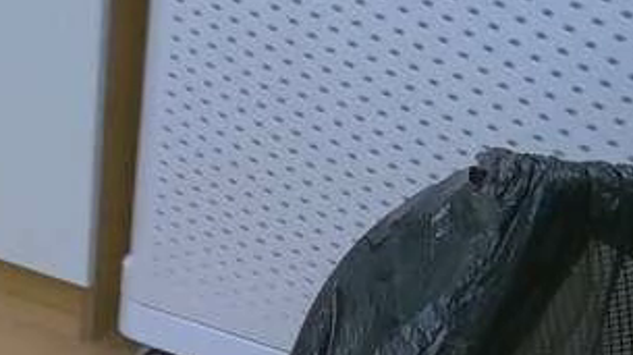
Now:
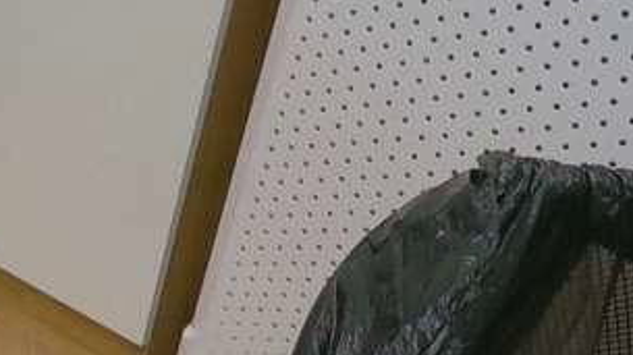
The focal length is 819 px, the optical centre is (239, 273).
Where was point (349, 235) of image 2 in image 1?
[263, 131]
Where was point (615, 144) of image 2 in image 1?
out of view
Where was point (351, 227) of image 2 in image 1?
[264, 122]
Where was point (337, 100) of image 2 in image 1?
out of view
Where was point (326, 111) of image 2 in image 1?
[219, 10]
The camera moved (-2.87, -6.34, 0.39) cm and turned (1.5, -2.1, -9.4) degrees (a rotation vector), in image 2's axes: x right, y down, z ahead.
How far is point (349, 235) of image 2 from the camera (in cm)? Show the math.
Match in image 1: (263, 131)
Lens distortion: small
With the camera's turn undone = (263, 131) rotated by (-1.5, 2.1, 9.4) degrees = (314, 161)
Parallax in y = 161 - 235 = -74 px
Pixels from centre = 161 - 273 = -112 px
Depth = (focal length * move down - pixels from centre * move ahead) / parallax = (819 * (-6.34) - (-112) * 0.39) / (-74) = (-5192.46 - (-43.68)) / (-74) = -5148.78 / (-74) = 69.6 cm
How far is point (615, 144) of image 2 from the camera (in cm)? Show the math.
Match in image 1: out of view, so can't triangulate
Depth: about 57.0 cm
